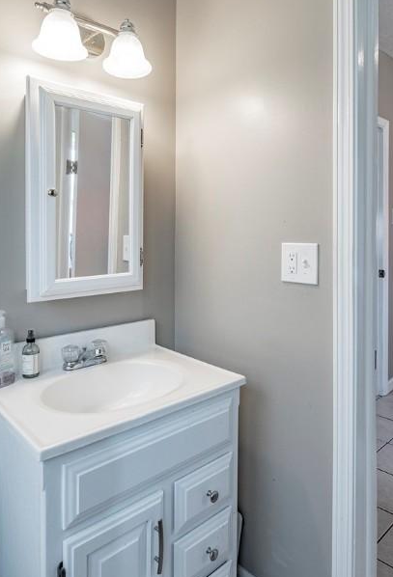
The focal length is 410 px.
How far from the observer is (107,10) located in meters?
1.45

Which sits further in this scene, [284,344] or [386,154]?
[386,154]

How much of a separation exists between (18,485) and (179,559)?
1.62 feet

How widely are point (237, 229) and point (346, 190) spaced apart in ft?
1.42

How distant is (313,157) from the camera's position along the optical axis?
1219mm

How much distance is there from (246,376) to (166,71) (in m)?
1.23

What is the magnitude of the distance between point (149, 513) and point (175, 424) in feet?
0.75

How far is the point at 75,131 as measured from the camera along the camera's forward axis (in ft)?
4.38

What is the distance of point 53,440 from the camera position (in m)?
0.90

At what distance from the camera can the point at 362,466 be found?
1196 mm

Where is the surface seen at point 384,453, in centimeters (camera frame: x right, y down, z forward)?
(111, 97, 245)

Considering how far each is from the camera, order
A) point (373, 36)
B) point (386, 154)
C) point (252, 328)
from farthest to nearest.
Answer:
point (386, 154)
point (252, 328)
point (373, 36)

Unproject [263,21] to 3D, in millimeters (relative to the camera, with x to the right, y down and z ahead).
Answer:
(217, -870, 1334)

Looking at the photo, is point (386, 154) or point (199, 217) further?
point (386, 154)

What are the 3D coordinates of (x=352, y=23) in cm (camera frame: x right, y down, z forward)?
(42, -71, 110)

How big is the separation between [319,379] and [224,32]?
124cm

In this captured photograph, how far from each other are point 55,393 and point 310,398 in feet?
2.54

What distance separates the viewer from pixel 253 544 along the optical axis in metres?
1.47

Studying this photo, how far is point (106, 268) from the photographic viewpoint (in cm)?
146

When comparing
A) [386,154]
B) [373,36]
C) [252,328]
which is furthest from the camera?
[386,154]

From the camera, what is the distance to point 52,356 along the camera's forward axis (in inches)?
53.8

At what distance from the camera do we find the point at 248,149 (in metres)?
1.40
